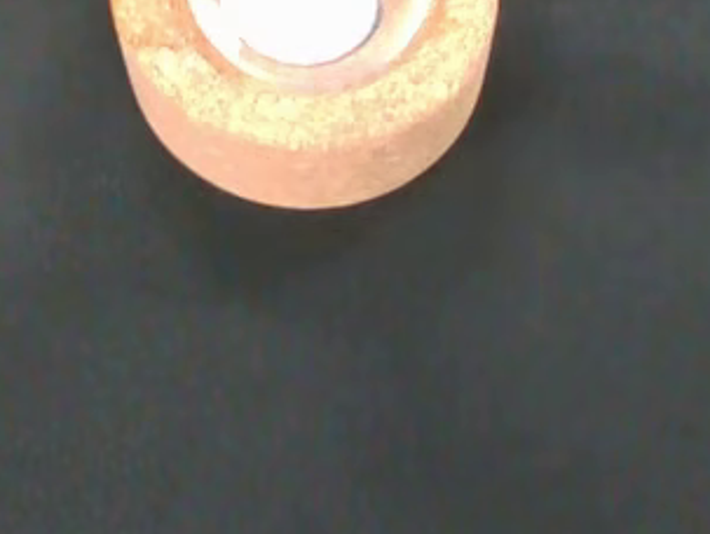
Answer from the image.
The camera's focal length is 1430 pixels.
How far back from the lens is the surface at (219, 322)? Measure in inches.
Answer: About 11.7in.
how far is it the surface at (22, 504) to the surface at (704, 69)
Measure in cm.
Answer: My estimate is 17.4cm.
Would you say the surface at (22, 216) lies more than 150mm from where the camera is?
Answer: Yes
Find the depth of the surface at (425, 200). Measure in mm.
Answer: About 308mm from the camera.
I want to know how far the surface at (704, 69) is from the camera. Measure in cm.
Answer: Maybe 32.1cm.
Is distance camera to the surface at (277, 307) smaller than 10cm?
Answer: No
